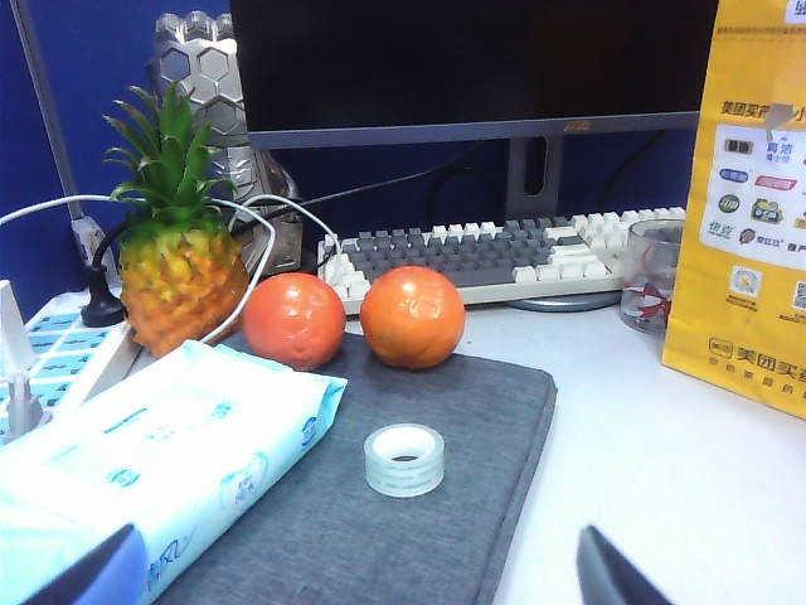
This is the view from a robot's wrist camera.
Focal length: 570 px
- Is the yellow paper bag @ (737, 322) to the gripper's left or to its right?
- right
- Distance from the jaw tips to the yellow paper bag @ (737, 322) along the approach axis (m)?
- 0.297 m
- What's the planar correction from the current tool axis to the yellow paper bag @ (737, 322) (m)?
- 0.242 m right / 0.135 m down
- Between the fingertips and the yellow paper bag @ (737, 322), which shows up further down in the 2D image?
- the fingertips
